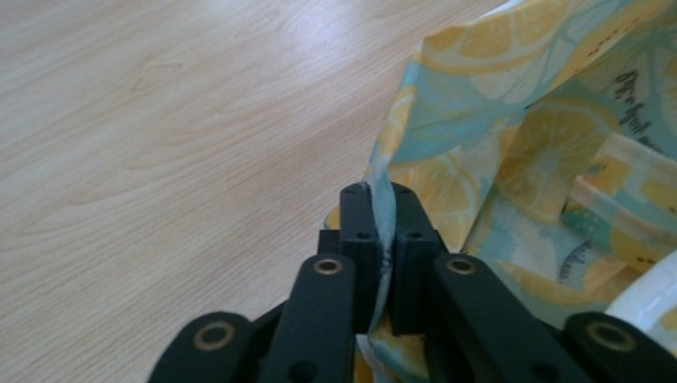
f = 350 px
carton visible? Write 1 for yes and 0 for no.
0
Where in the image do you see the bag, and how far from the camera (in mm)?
(518,144), 163 mm
